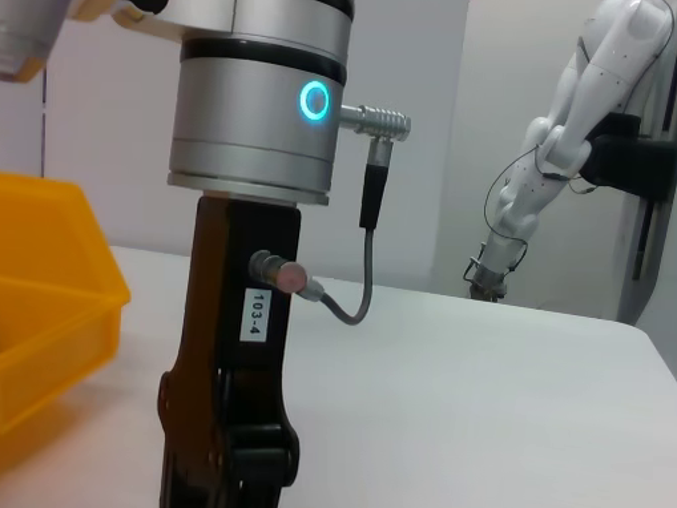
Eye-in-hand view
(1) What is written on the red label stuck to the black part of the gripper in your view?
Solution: The label is white, not red, and it reads 103-4.
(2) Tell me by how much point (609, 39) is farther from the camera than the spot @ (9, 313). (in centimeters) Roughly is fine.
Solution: About 127 cm.
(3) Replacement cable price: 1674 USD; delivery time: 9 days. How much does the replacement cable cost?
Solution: The replacement cable costs 1674 USD.
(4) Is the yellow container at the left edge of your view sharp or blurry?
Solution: Slightly blurry.
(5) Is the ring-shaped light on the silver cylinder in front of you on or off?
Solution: The ring-shaped light is on.
